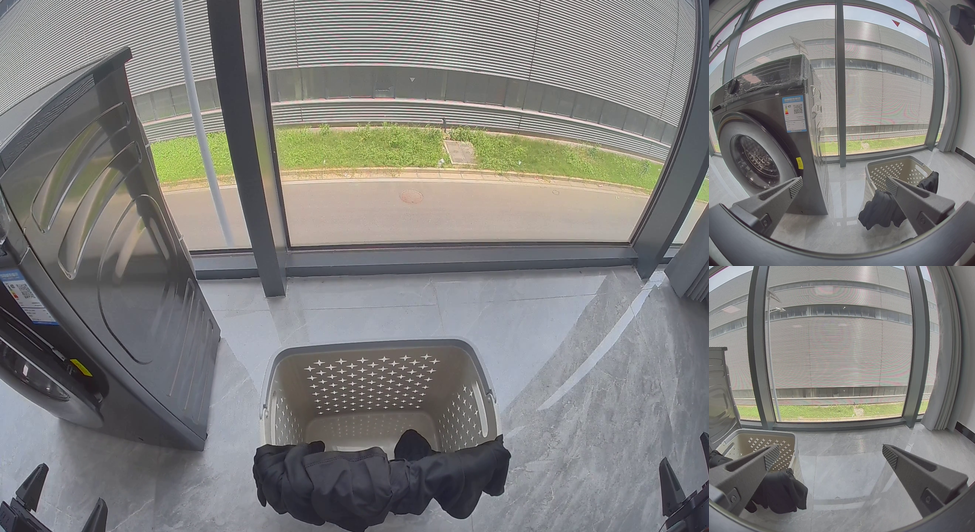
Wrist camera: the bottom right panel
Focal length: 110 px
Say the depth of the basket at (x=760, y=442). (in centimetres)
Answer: Around 47.9 centimetres.
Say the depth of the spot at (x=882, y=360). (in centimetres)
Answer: Around 96.2 centimetres.
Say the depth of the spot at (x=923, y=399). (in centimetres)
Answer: Around 112.4 centimetres.
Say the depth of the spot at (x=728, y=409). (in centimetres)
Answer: Around 55.1 centimetres.
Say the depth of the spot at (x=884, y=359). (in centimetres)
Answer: Around 95.9 centimetres.
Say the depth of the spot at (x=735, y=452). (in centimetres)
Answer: Around 38.3 centimetres.
